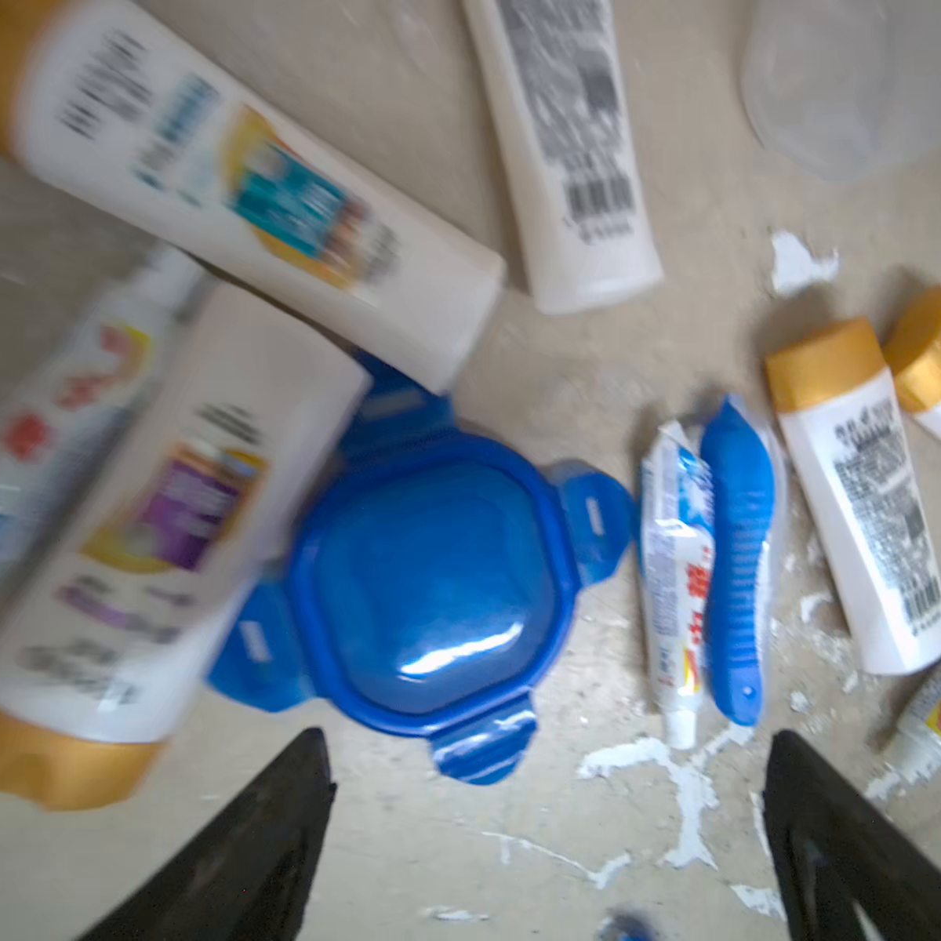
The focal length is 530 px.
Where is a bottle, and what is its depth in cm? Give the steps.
Position in the image: (68, 83)
Opposite edges: (173, 242), (258, 97)
Apparent size = √((258 − 173)² + (242 − 97)²) = 168 px
Actual size ≈ 3.7 cm
Distance = focal length × actual size / apparent size = 530 × 3.7 / 168 = 11.7 cm
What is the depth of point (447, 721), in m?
0.158
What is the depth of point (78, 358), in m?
0.115
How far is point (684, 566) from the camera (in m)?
0.172
